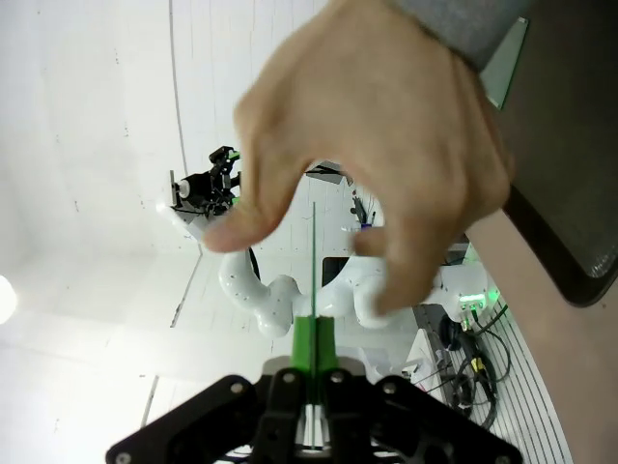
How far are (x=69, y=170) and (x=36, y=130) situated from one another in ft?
2.090

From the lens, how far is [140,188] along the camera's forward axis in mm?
3308

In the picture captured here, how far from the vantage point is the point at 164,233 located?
3.662 meters

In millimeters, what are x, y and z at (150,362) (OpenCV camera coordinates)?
(-1380, 1034, 2675)

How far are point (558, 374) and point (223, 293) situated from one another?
324.3 centimetres

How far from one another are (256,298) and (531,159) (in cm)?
86.5

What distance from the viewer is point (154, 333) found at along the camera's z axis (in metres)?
2.926

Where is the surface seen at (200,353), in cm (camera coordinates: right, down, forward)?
(-93.8, 95.3, 279.5)

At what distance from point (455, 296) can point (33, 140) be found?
4217mm

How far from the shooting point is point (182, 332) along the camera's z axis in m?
2.972

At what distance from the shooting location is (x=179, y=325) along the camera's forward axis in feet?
9.952

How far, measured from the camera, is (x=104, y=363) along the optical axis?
8.505 ft

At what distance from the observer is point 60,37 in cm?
226.7

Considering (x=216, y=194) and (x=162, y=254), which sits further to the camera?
(x=162, y=254)

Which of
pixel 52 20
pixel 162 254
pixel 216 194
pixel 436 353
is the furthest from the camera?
pixel 162 254

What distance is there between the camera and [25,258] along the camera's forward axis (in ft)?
11.948

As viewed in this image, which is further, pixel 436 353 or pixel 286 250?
pixel 286 250

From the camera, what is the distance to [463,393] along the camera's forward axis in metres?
0.955

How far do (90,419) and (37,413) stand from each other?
0.595 meters

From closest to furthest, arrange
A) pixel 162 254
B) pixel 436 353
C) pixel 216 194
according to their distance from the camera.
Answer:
1. pixel 216 194
2. pixel 436 353
3. pixel 162 254

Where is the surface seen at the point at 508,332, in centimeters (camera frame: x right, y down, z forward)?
(52.5, 23.4, 78.5)

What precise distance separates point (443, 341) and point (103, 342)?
2969mm

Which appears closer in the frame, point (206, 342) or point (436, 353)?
point (436, 353)
